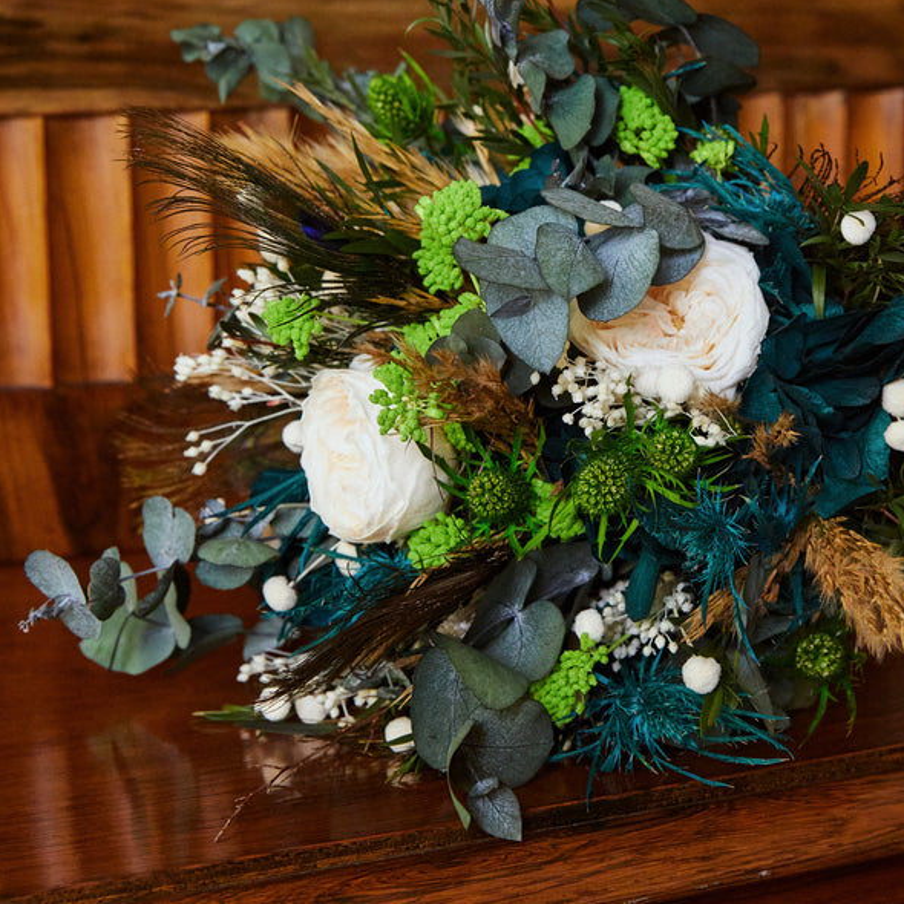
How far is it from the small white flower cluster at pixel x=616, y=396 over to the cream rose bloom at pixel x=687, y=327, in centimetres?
3.2 cm.
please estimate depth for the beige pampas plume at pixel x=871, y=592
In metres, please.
0.646 m.
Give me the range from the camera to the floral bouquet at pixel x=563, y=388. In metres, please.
0.664 m.
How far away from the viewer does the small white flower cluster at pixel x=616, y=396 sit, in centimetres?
66.8 cm.
